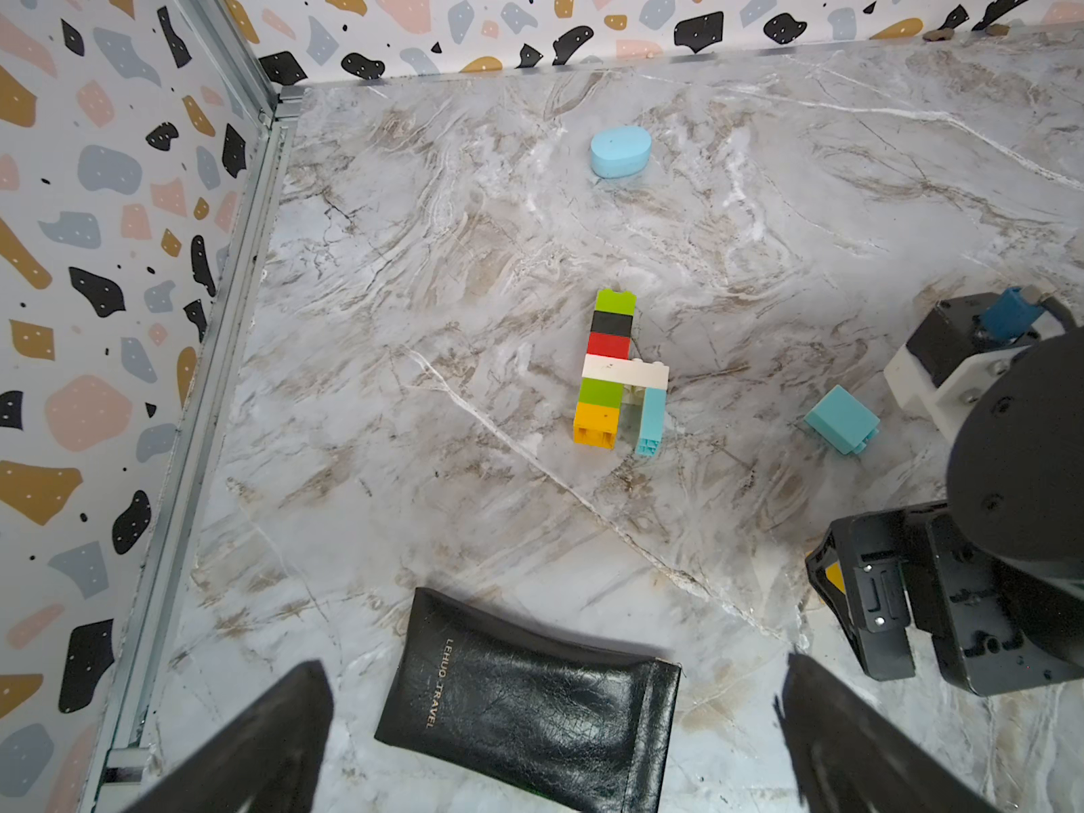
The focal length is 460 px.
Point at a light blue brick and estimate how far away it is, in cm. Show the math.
Location: (840, 416)
Opposite edges: (827, 440), (860, 404)
Size in pixels = √((860 - 827)² + (440 - 404)²) = 49 px
Actual size ≈ 3.6 cm
Depth = focal length · actual size / size in pixels = 460 · 3.6 / 49 = 33.8 cm
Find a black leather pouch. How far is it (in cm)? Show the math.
Location: (546, 713)
Opposite edges: (399, 667), (667, 750)
Size in pixels = √((667 - 399)² + (750 - 667)²) = 281 px
Actual size ≈ 17.2 cm
Depth = focal length · actual size / size in pixels = 460 · 17.2 / 281 = 28.2 cm
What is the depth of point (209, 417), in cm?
39.7
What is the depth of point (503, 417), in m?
0.371
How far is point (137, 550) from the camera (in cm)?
38.4
